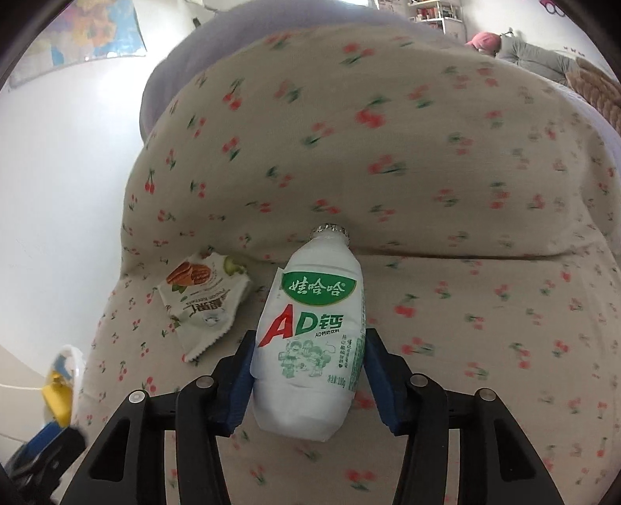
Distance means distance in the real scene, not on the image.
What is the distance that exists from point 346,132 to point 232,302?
13.0 cm

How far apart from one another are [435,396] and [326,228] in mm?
111

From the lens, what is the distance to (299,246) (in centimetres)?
17.4

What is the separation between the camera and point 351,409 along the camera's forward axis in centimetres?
10.7

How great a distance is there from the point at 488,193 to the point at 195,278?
0.225 metres

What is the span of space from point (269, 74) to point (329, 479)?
0.698ft

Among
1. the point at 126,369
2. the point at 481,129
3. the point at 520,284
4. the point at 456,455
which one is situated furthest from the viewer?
the point at 126,369

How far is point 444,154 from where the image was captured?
105 millimetres

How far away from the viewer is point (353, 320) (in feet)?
0.341

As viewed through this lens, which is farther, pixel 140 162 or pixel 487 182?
pixel 140 162

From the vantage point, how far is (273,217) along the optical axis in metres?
0.159

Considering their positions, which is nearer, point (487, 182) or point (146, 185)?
point (487, 182)

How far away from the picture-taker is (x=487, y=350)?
0.107 metres

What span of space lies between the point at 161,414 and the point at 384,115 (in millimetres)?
154

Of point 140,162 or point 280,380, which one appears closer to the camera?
point 280,380

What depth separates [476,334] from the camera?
4.57 inches

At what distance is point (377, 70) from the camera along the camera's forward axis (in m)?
0.095

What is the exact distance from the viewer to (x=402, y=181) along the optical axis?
11.8 cm

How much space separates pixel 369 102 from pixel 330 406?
13.6cm

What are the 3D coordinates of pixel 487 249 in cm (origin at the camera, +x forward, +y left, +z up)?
(13.3, -12.0, 0.5)

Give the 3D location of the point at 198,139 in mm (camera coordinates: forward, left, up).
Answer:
(125, 68, 70)

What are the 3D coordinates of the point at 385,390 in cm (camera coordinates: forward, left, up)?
(6.9, -2.5, -4.6)

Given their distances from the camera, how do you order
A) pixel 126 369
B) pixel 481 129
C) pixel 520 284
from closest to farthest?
pixel 481 129
pixel 520 284
pixel 126 369
